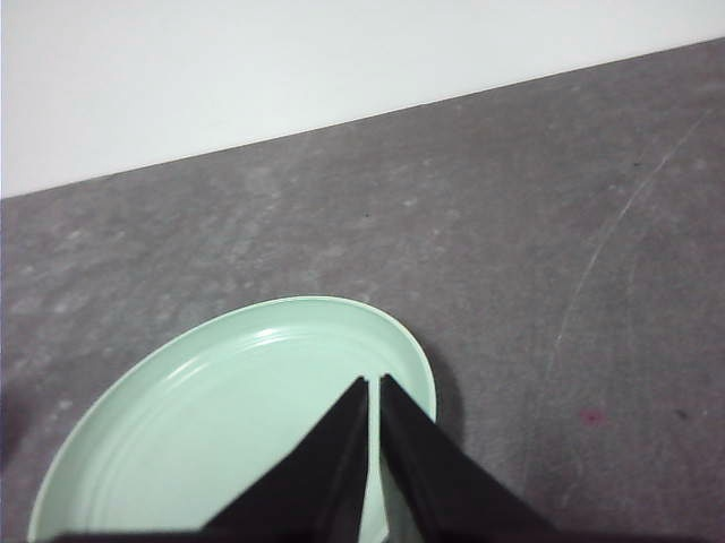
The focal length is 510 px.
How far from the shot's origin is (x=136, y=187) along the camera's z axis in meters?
0.713

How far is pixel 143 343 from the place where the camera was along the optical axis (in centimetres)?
38.4

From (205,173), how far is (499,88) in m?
0.404

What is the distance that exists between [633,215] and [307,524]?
1.188 feet

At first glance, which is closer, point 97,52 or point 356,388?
point 356,388

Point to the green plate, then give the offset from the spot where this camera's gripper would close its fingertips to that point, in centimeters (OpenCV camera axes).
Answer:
(214,430), offset (-8.8, 6.0, 16.3)

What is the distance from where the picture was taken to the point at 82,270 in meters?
0.522

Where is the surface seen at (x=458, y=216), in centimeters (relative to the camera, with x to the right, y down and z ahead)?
(7.2, -4.5, 42.5)

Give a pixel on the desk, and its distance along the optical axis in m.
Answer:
(612, 238), 0.349 m

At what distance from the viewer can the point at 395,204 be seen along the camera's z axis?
0.472 meters

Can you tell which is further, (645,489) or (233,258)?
(233,258)

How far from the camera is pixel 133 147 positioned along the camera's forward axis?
2.493 ft

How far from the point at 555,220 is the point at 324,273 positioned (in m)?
0.181

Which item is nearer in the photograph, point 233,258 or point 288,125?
point 233,258

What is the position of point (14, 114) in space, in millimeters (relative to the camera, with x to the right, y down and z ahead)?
(-520, -226, 743)

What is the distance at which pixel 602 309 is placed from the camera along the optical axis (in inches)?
11.63

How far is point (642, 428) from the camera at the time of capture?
0.228 metres

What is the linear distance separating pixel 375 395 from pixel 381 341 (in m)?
0.034

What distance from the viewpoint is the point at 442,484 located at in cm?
7.6
